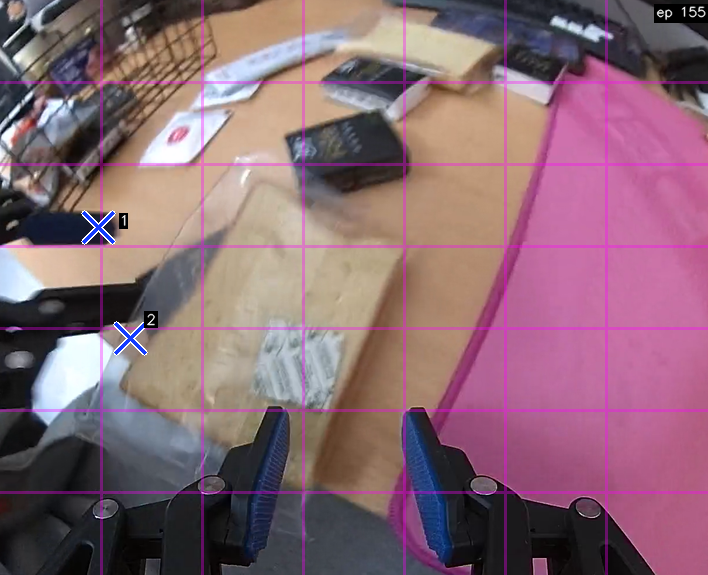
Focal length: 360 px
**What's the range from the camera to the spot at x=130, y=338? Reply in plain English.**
Looks like 125 mm.

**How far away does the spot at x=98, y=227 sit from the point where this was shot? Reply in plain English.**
157 mm.

